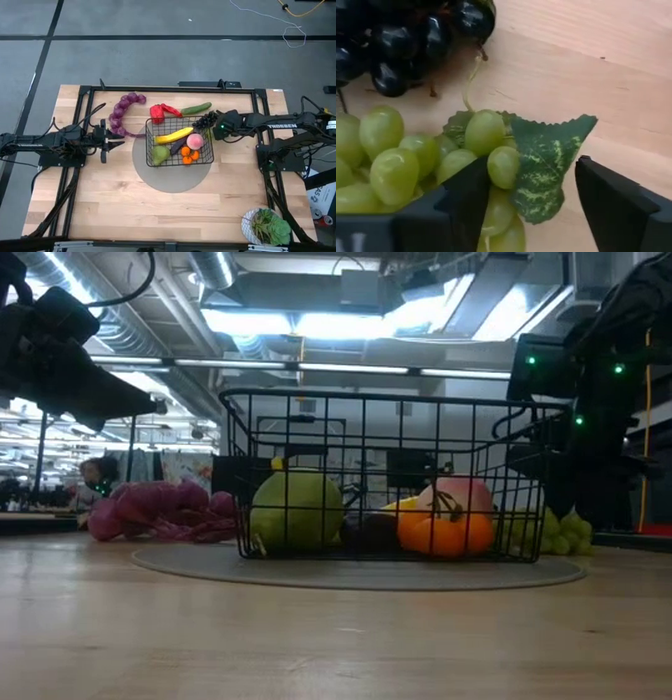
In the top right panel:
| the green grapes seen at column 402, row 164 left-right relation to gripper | Left. |
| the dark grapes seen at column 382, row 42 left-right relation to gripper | Left. |
